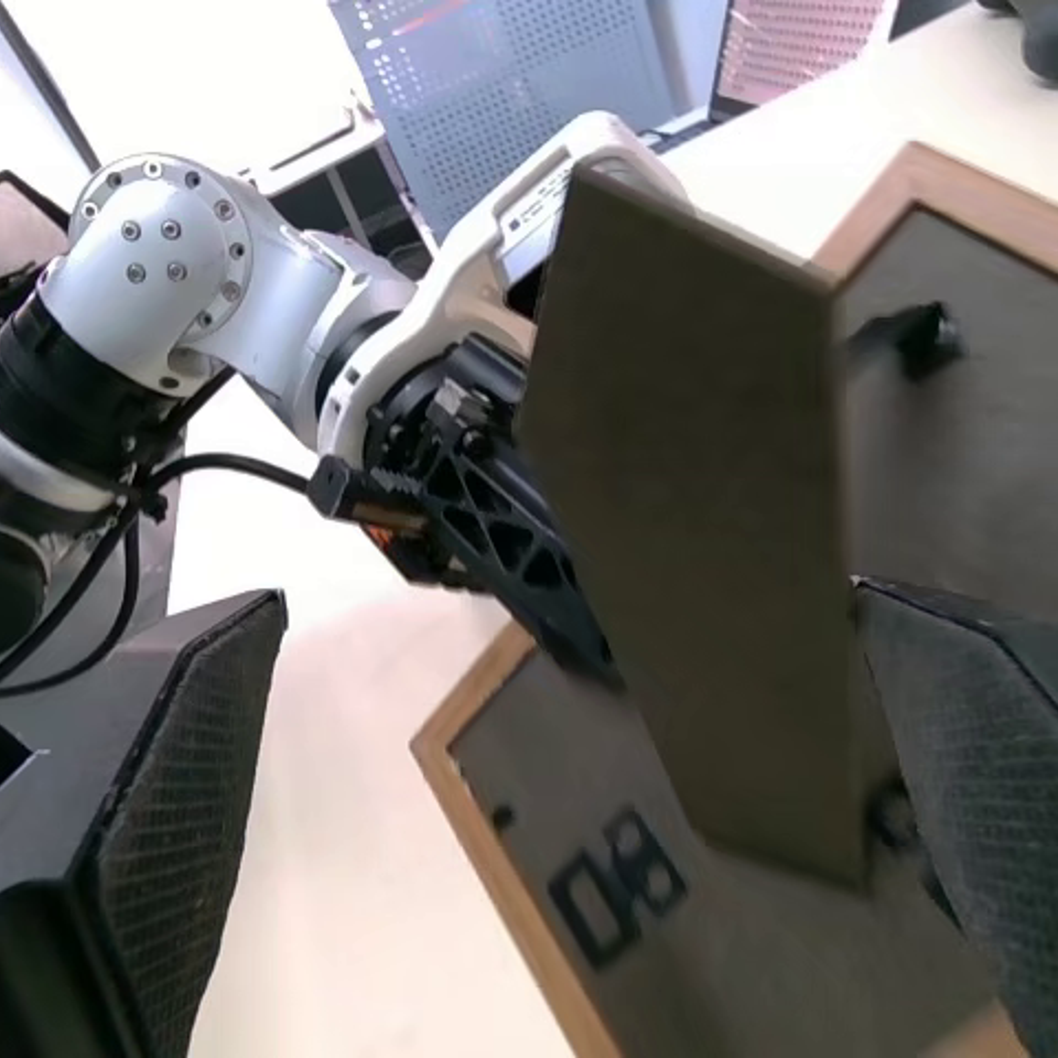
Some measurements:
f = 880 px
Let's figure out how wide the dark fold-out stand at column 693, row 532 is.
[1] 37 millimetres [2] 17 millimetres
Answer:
[1]
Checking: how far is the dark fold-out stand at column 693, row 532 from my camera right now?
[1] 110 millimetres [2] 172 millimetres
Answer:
[1]
